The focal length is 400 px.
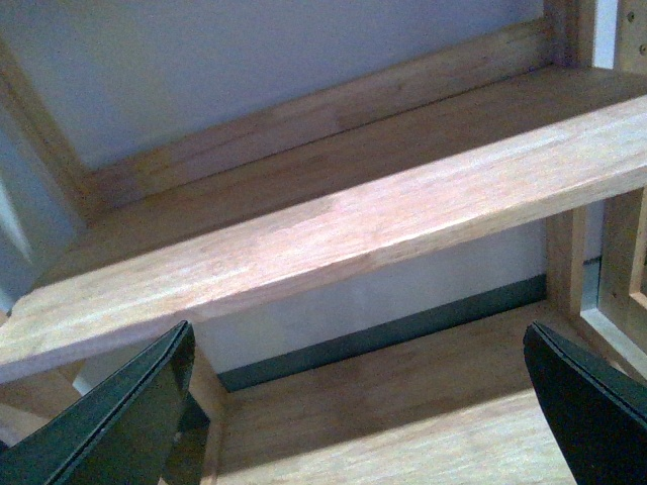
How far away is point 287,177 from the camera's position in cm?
45.3

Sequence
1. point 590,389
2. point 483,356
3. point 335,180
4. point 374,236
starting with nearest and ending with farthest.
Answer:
point 590,389 < point 374,236 < point 335,180 < point 483,356

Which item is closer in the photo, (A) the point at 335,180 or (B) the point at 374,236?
(B) the point at 374,236

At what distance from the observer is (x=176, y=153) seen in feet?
1.72

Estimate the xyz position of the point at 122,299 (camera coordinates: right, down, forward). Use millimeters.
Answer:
(-166, 44, 330)

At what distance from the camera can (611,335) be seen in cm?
65.5

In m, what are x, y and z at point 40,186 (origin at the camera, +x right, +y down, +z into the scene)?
(-0.356, -0.075, 0.502)

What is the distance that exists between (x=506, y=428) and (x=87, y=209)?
63.9cm

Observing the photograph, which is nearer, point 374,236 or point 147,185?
point 374,236

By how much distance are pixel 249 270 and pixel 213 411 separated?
507 millimetres

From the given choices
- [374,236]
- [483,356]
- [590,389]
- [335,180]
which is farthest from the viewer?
[483,356]

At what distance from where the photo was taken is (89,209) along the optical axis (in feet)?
1.73

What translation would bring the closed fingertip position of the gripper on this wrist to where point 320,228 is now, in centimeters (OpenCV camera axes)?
(-1.0, -3.7, 22.7)

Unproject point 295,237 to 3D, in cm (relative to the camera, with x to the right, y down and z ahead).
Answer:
(-2.3, -0.7, 32.9)

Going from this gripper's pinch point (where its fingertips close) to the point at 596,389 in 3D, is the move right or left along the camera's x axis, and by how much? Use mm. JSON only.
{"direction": "right", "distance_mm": 44}

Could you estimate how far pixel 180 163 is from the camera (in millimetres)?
530

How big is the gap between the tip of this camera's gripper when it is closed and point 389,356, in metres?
0.65

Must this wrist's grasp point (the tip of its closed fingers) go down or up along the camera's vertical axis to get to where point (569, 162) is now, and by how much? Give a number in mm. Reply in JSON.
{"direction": "up", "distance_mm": 85}

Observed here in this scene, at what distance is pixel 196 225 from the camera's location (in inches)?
16.39

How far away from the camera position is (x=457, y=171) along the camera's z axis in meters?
0.34

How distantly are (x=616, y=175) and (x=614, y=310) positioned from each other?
0.56 metres

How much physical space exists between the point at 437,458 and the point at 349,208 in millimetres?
402

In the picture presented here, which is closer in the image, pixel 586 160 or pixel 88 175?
pixel 586 160

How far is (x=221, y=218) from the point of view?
411 mm

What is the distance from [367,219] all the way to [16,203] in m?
0.48

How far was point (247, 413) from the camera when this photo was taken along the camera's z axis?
0.70 m

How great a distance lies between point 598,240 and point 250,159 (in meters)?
0.59
